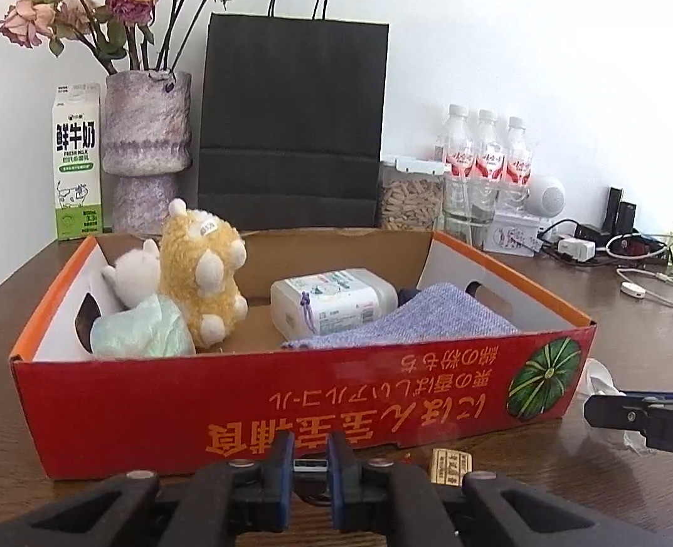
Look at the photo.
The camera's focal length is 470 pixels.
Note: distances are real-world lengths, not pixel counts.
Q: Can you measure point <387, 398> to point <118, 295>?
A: Around 24.3 centimetres.
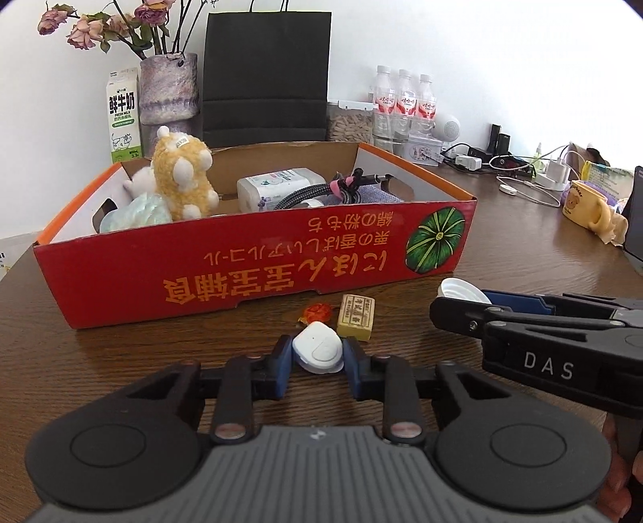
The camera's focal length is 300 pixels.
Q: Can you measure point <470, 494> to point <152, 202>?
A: Around 26.3 centimetres.
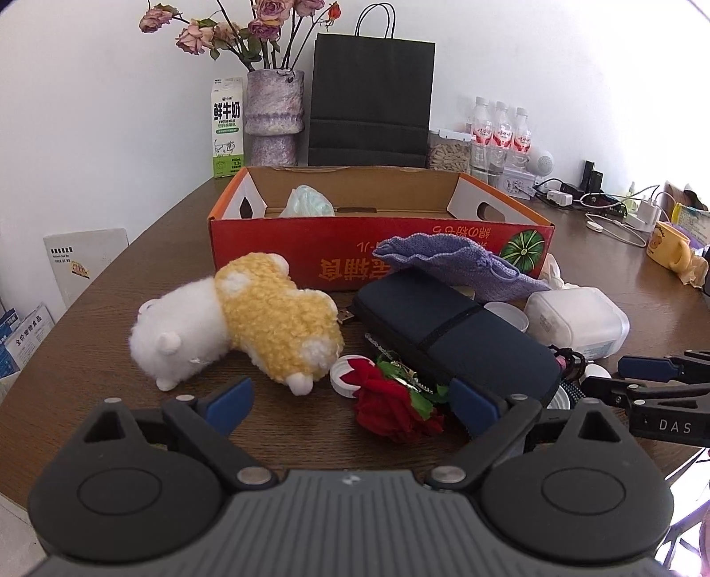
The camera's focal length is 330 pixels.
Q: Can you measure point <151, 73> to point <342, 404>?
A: Around 92.4 centimetres.
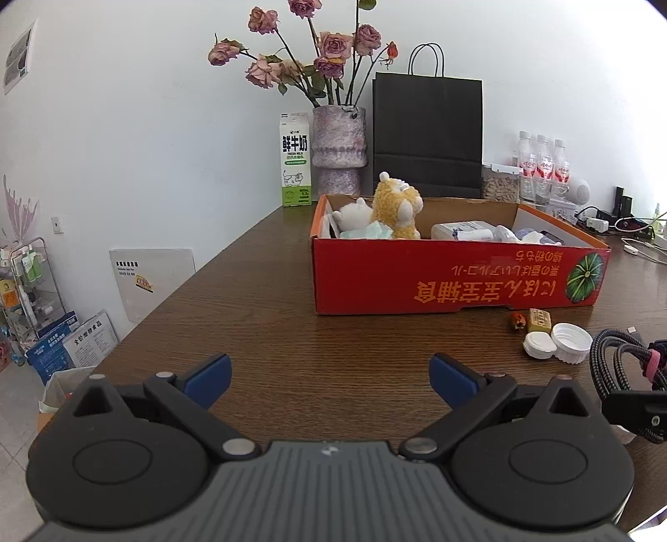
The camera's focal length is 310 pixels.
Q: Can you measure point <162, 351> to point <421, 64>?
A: Around 81.8 centimetres.
